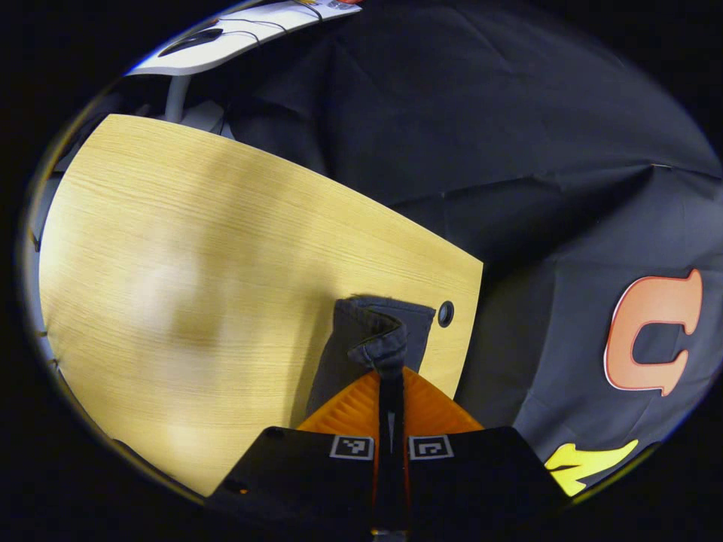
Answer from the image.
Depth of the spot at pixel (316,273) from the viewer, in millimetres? 269 mm
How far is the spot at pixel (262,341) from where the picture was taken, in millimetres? 234 mm
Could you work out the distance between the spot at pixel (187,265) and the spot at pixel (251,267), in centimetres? 6.8 cm
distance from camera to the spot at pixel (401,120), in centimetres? 47.3 cm
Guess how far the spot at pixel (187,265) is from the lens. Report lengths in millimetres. 185 mm
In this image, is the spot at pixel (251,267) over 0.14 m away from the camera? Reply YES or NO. YES
